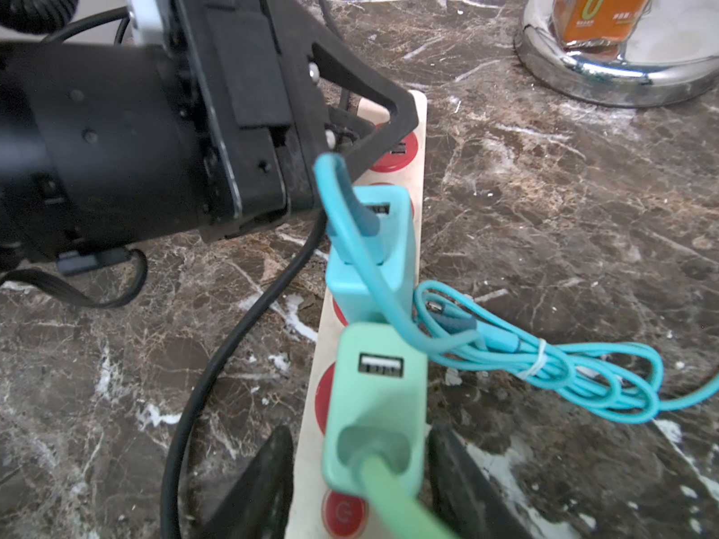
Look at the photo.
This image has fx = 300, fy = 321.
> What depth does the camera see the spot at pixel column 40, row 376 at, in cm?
About 18.6 centimeters
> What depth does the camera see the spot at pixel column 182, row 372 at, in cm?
About 17.4 centimeters
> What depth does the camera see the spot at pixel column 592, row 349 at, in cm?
About 13.6 centimeters
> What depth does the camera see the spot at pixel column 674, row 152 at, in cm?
About 18.7 centimeters
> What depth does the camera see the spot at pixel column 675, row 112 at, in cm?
About 20.0 centimeters
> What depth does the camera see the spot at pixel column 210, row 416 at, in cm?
About 16.2 centimeters
